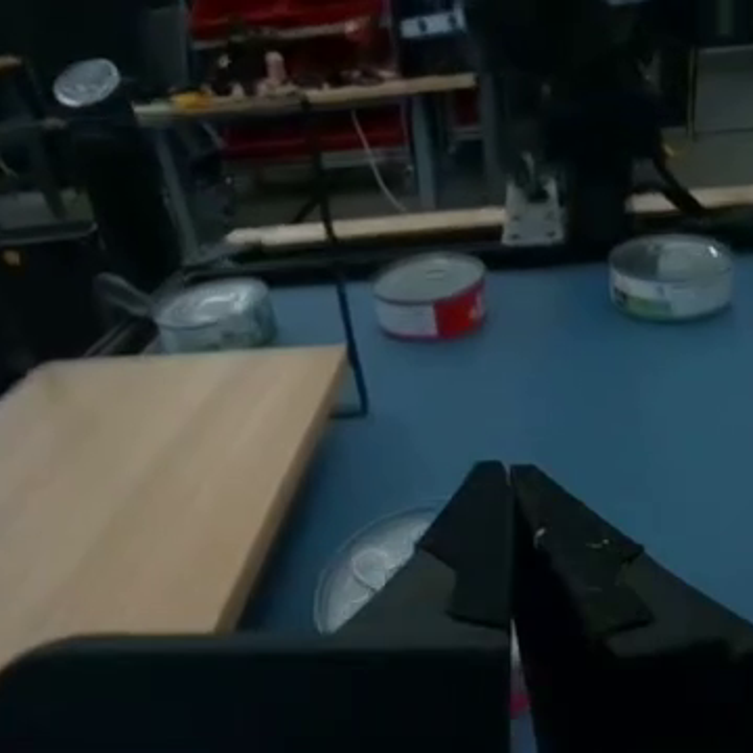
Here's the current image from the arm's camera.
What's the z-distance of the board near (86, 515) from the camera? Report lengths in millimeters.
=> Close to 281 millimeters.
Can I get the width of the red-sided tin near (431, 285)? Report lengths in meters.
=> It's about 0.074 meters across.
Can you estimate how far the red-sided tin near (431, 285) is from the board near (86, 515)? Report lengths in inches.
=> I get 10.5 inches.
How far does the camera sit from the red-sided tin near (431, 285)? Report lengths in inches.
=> About 18.7 inches from the camera.
